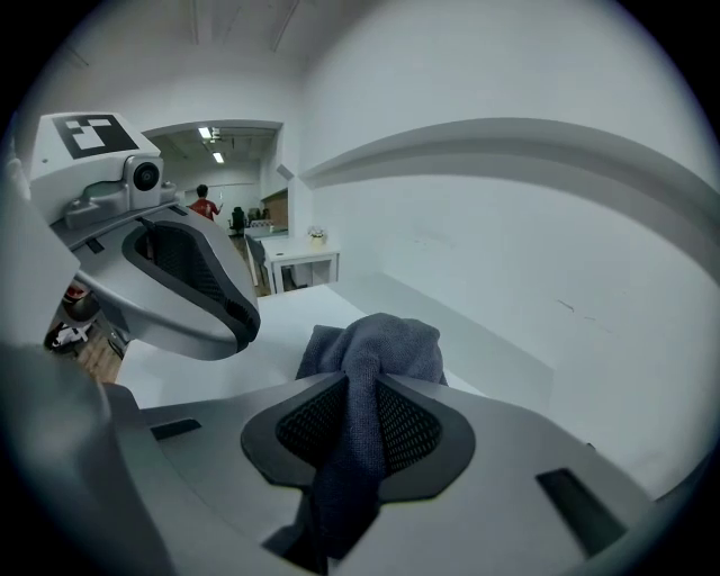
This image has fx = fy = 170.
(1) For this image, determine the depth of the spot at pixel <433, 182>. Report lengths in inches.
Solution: 26.9 inches.
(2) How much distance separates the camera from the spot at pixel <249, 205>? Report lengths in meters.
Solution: Looks like 4.442 meters.
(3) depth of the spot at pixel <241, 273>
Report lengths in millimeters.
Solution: Approximately 89 millimeters.
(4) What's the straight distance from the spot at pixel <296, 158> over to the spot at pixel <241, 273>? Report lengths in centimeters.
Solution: Best guess: 219.6 centimeters.
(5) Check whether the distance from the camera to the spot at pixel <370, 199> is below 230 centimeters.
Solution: Yep
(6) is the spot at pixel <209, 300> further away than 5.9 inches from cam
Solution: Nope
